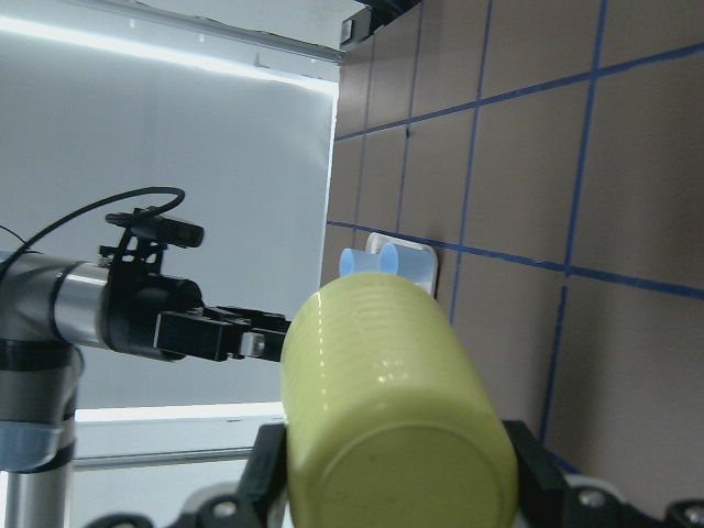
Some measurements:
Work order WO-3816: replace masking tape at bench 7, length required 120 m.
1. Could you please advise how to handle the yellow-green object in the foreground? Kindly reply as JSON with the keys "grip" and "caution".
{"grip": "Hold it by its sides with gentle, even pressure", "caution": "Avoid squeezing hard, as it could slip or deform"}
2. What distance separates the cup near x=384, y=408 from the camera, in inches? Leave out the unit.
4.7
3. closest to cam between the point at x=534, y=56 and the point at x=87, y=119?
point at x=534, y=56
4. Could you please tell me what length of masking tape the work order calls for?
The work order calls for 120 m of masking tape.
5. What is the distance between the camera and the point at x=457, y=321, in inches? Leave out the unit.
34.2
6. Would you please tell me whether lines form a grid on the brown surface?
Yes, they form a grid.
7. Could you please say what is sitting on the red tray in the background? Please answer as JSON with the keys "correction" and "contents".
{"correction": "The tray is white, not red", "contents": "two light blue cups"}
